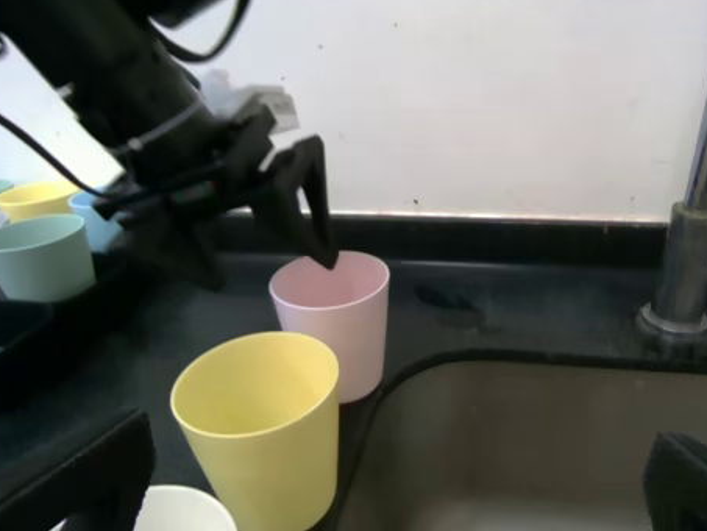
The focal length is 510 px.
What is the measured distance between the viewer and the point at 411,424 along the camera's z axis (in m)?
0.330

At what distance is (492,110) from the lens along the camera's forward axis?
44.6 centimetres

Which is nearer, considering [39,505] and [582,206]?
[39,505]

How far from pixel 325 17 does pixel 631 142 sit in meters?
0.289

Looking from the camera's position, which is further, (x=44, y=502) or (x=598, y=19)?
(x=598, y=19)

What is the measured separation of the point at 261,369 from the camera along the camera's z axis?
0.918 feet

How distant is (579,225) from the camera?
45.7 cm

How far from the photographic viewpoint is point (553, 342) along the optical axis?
1.270 feet

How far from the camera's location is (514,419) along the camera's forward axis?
32.4cm

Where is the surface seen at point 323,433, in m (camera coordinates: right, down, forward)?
(-0.013, 0.078, 0.239)

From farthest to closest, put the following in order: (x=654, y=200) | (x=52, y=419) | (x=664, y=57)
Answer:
(x=654, y=200) → (x=664, y=57) → (x=52, y=419)

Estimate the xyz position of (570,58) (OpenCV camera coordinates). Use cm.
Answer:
(18.2, -17.3, 41.2)

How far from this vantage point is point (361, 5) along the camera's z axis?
0.436 metres

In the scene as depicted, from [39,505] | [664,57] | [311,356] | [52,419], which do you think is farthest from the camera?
[664,57]

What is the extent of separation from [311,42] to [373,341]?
0.284m

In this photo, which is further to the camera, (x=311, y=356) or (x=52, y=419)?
(x=52, y=419)

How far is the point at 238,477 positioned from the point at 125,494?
14.7 cm

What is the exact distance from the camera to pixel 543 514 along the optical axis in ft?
0.862

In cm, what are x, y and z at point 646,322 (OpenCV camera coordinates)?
(23.2, 4.5, 38.4)

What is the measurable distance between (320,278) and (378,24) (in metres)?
0.235

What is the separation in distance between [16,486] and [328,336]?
0.240 metres

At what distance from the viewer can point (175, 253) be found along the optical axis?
0.339m

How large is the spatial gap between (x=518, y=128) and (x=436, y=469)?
303 mm
